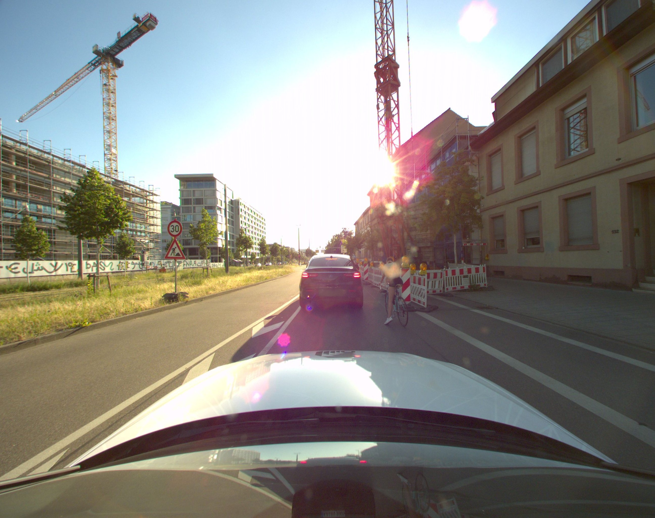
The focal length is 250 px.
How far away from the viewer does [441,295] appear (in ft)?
33.8

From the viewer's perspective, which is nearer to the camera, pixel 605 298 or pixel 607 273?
pixel 605 298

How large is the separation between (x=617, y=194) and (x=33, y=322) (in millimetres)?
17531

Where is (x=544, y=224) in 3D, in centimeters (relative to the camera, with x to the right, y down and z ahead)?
(975, -150, 1127)

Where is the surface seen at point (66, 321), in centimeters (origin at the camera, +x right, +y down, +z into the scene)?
(-630, 149, 580)

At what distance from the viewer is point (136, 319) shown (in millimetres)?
6446

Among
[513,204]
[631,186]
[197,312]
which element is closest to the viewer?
[197,312]

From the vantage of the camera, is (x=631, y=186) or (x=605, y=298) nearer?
(x=605, y=298)

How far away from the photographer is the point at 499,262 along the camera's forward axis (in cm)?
1422

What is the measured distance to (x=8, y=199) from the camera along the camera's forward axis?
36.3m

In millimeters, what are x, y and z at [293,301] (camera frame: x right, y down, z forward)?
(-1422, 1595, 8921)

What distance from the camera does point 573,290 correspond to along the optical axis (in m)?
8.99

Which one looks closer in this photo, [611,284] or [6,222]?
[611,284]

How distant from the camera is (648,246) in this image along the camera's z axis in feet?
26.8

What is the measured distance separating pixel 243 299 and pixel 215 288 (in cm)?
283

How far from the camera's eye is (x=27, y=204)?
119 ft

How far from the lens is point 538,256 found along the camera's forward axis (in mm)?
11631

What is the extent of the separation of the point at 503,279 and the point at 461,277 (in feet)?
10.3

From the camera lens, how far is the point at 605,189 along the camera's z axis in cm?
881

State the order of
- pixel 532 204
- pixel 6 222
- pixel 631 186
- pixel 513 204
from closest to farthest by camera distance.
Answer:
pixel 631 186
pixel 532 204
pixel 513 204
pixel 6 222

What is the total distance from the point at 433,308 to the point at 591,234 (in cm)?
757

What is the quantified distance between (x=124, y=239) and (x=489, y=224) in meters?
39.5

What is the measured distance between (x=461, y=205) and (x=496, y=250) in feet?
14.5
